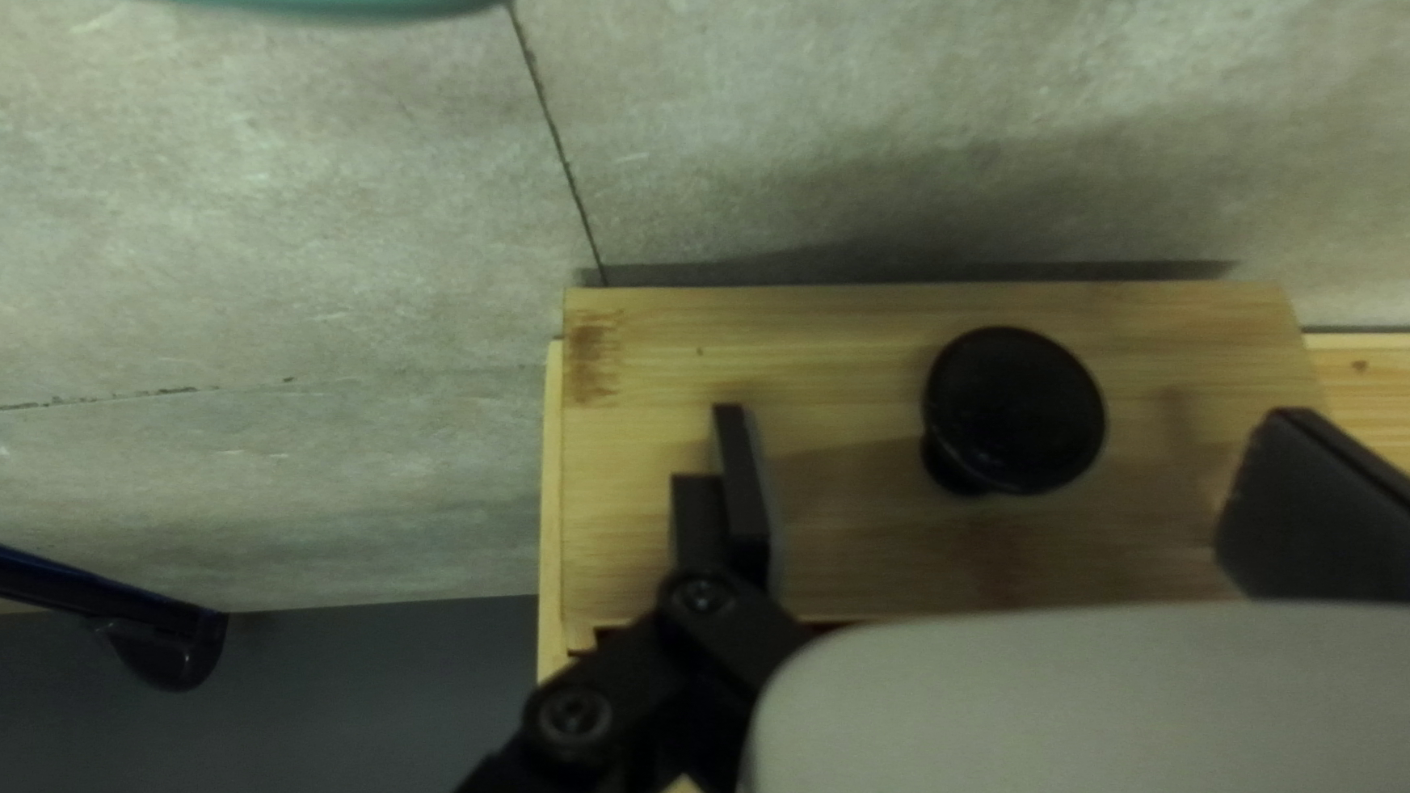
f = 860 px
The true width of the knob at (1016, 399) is 3.4 cm.
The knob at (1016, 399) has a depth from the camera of 16.0 cm.
